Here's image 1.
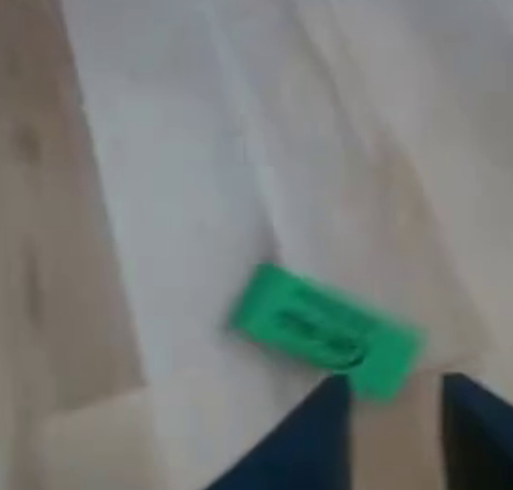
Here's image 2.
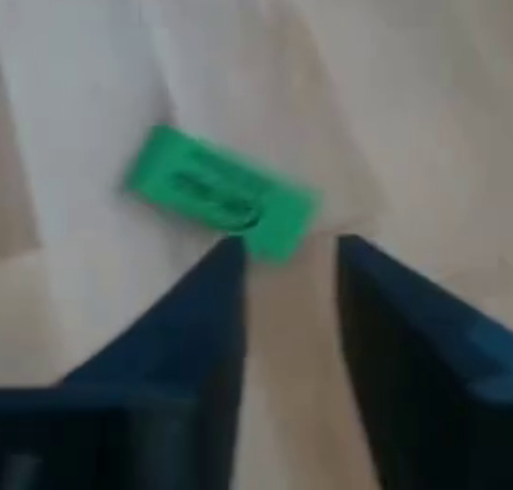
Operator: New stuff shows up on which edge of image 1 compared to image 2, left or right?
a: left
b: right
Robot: a
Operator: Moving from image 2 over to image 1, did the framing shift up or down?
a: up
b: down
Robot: a
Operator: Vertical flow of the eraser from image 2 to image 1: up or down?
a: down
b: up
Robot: a
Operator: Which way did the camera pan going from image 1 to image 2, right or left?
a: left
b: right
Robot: b
